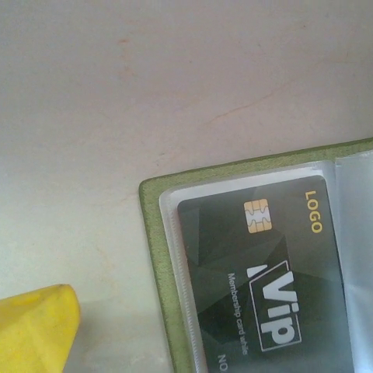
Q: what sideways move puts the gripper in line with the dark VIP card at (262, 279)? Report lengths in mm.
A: 12 mm to the right
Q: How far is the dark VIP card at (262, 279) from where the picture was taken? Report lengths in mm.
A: 112 mm
